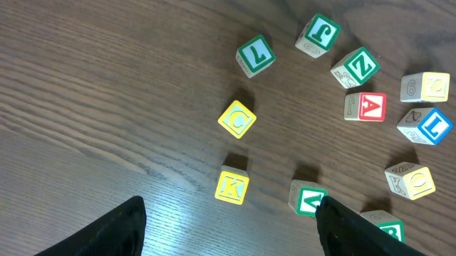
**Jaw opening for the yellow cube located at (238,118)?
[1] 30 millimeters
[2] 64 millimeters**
[1]

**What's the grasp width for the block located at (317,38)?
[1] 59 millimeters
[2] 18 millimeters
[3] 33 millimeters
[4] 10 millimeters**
[3]

